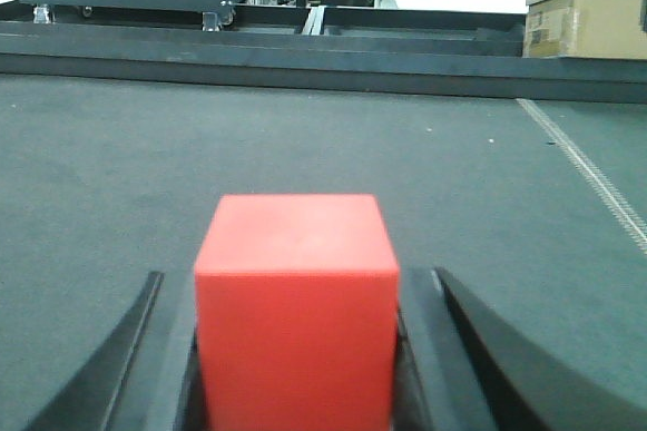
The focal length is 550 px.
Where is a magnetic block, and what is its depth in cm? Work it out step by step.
Location: (296, 313)
Edges: (196, 314), (398, 314)
Size in pixels = 398 - 196 = 202 px
Physical size ≈ 3.3 cm
Distance from the camera = focal length · physical size / size in pixels = 550 · 3.3 / 202 = 9.0 cm
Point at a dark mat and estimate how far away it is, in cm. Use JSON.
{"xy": [101, 163], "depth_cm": 75.4}
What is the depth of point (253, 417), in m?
0.10
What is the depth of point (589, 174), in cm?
74.3
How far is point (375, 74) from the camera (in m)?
1.02
